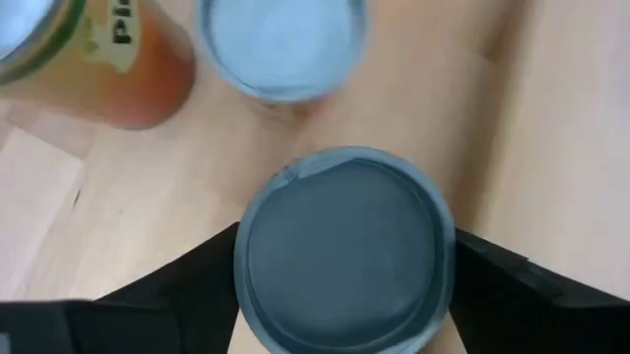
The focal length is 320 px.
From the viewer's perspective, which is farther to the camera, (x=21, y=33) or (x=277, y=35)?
(x=277, y=35)

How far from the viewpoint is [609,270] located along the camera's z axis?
143 millimetres

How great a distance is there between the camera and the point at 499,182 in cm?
13.8

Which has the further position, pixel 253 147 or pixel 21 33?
pixel 253 147

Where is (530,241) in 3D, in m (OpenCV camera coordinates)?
(0.096, 0.028, 0.140)

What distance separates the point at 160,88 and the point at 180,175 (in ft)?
0.166

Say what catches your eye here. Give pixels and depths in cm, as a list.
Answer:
- round grey-topped tin [343,249]: 9.6 cm

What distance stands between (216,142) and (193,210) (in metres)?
0.040

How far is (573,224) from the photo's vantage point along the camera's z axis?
0.461 ft

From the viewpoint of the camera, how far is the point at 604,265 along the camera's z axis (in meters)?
0.142

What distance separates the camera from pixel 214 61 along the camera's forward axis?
119 millimetres

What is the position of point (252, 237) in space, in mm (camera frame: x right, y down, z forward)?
(-18, 17, 95)

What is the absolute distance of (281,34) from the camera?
0.411 feet

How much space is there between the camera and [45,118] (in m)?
0.169

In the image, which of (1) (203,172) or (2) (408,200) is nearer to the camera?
(2) (408,200)

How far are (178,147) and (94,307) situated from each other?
0.145 metres

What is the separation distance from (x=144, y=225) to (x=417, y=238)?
14.8 centimetres

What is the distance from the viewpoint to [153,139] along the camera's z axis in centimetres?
17.3
